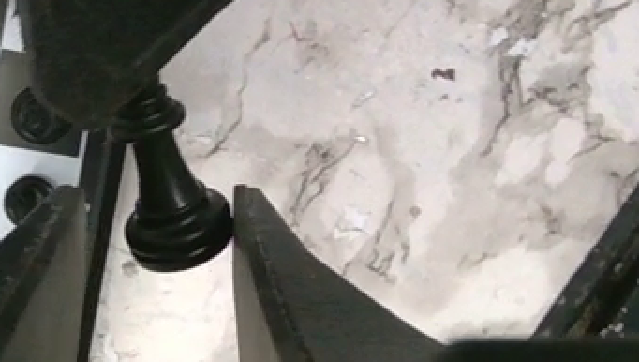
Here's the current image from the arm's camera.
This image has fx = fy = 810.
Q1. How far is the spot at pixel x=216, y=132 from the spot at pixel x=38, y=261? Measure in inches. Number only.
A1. 8

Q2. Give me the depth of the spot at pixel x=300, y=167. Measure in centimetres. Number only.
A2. 31

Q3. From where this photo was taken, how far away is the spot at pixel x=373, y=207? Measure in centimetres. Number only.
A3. 32

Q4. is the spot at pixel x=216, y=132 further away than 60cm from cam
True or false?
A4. false

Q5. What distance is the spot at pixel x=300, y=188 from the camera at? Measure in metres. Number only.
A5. 0.31

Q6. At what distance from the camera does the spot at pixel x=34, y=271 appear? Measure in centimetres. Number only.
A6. 10

